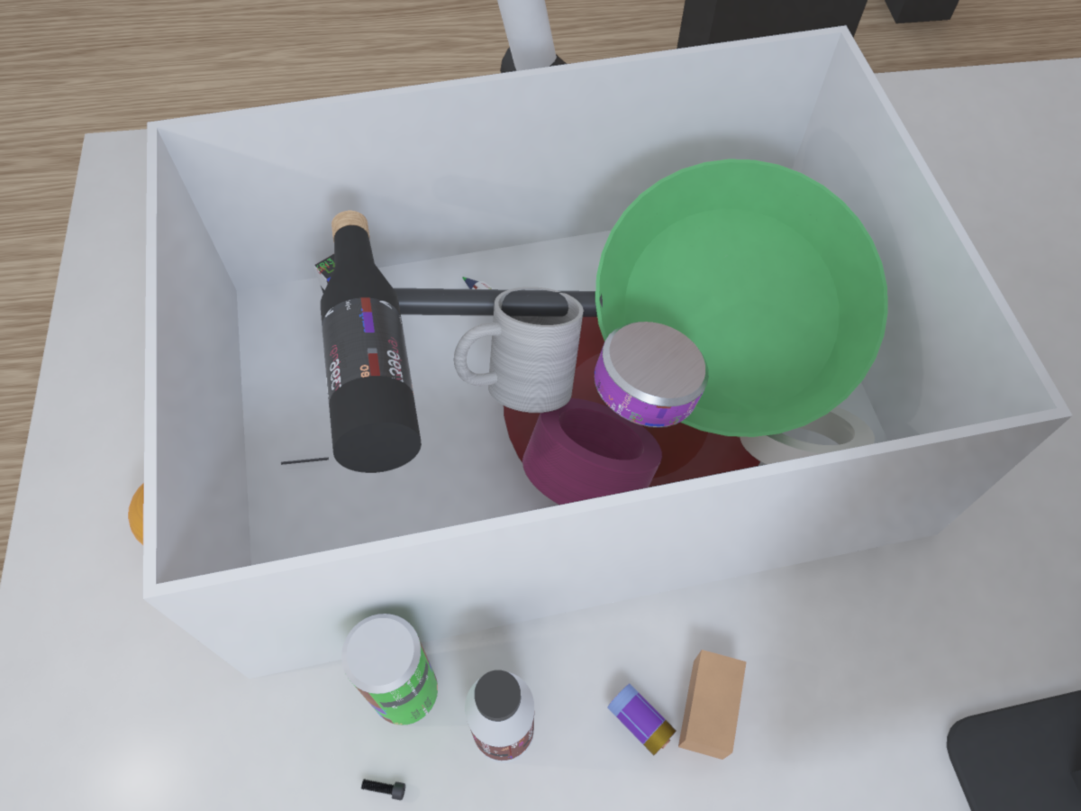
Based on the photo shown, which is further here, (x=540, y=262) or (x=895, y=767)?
(x=540, y=262)

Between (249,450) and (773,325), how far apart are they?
48.4cm

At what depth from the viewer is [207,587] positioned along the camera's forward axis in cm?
51.6

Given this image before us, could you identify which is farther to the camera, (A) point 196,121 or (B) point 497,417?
(B) point 497,417

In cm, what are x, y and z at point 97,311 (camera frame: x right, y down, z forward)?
(-44.7, -9.5, 87.7)

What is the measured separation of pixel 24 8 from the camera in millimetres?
2070

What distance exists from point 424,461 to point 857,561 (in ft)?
1.29

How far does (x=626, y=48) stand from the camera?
2.02 m

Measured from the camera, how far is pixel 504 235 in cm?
90.2

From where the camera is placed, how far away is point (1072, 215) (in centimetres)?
95.1

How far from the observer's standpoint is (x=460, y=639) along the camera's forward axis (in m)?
0.72

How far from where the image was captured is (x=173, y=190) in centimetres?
71.4

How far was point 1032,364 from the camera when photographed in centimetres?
59.6

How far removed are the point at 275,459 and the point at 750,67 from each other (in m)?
0.56

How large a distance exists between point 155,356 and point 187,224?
0.638 feet

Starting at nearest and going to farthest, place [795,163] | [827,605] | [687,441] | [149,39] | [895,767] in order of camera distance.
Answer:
1. [895,767]
2. [827,605]
3. [687,441]
4. [795,163]
5. [149,39]

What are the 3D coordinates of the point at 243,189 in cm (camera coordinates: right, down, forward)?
(-26.4, -19.2, 77.4)
